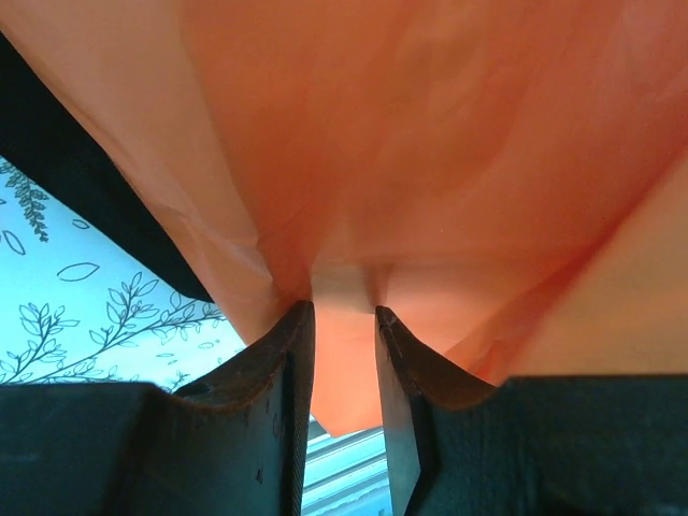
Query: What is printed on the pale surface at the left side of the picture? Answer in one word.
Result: leaves
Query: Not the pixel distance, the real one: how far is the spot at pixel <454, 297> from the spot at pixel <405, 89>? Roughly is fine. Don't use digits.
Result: Eight centimetres
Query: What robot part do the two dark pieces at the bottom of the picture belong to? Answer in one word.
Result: gripper
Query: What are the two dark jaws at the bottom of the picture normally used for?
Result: gripping and holding objects
